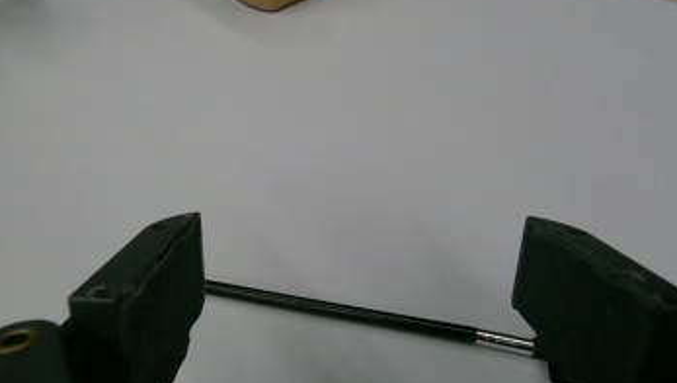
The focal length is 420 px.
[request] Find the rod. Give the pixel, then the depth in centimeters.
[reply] 344,311, 16 cm
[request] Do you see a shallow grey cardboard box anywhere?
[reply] No
